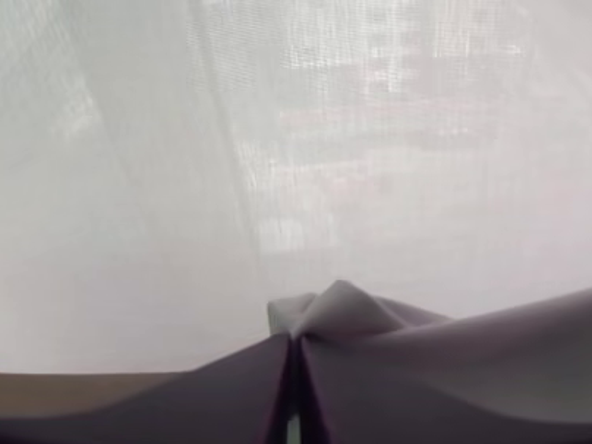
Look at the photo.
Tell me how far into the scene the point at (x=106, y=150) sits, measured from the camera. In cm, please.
34.6 centimetres
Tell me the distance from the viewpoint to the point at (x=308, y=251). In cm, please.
41.1 centimetres
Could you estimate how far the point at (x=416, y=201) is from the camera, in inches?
15.2 inches
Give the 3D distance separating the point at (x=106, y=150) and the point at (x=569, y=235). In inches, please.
15.7 inches
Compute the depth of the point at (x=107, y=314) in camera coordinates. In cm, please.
43.8 centimetres
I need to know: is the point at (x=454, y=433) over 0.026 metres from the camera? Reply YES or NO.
YES
